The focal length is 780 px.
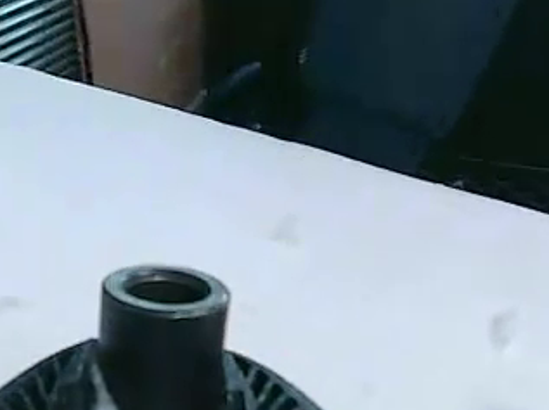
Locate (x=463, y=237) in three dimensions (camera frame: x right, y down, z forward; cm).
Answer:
(9.6, 1.7, 41.4)

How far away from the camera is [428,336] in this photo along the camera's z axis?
34.4 centimetres

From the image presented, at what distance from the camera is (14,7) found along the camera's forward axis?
1.005 m

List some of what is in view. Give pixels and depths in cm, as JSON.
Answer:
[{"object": "black sleeve", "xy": [161, 377], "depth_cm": 11.3}]

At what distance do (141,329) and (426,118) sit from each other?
1.306 ft

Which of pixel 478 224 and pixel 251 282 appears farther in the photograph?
pixel 478 224

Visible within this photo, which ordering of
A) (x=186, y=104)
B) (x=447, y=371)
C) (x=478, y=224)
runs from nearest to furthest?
1. (x=447, y=371)
2. (x=478, y=224)
3. (x=186, y=104)

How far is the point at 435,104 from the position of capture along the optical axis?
483mm

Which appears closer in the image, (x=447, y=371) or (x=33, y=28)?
(x=447, y=371)

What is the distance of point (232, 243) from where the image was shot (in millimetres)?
384

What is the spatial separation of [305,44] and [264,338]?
24.6 cm

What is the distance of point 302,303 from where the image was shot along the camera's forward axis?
1.152ft

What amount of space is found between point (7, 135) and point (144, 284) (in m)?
0.353

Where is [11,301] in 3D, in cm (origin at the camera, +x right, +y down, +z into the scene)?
(-11.3, 4.2, 32.6)

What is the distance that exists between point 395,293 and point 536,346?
62 mm

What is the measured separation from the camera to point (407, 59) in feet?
1.562

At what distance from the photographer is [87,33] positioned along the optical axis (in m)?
1.097

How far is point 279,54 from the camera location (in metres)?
0.636
